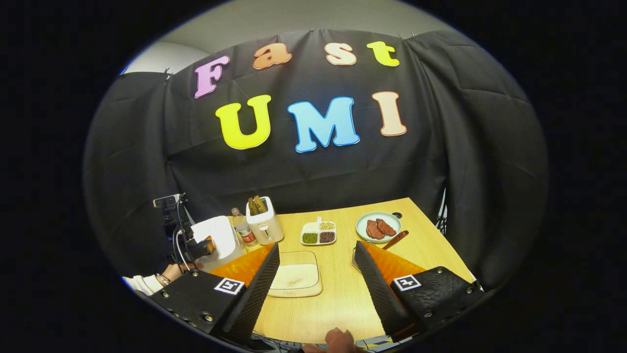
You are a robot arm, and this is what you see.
The estimated depth of the surface at 254,103 from the camera is 68.8 cm.
Seen from the camera, the surface at 204,140 lies at a depth of 72.2 cm.
Between the surface at 353,135 and the surface at 254,103, the distance is 55.7 cm.
The surface at 433,215 has a depth from the camera of 91.1 cm.
The estimated depth of the surface at 384,88 from the camera is 68.4 cm.
The camera sees the surface at 353,135 at a depth of 77.5 cm.
Between the surface at 435,194 and the surface at 240,134, the one that comes first in depth is the surface at 240,134.
Taking depth into account, the surface at 433,215 and the surface at 384,88 are 104.2 cm apart.
